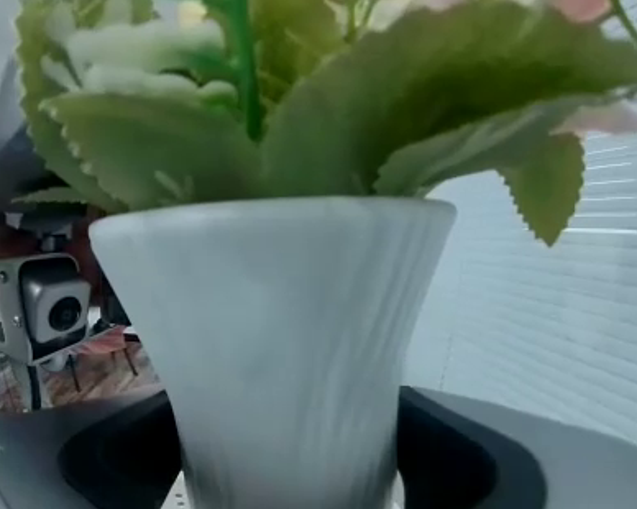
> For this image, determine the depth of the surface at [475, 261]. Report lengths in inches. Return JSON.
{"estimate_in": 17.7}
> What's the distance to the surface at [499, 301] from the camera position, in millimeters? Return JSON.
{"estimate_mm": 392}
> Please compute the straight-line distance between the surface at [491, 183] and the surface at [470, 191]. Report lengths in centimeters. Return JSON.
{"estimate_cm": 5.1}
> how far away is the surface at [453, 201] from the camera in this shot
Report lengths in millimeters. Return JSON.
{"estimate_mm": 501}
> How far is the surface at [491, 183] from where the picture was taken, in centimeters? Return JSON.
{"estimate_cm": 41.2}
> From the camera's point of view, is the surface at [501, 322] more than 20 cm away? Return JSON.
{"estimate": true}
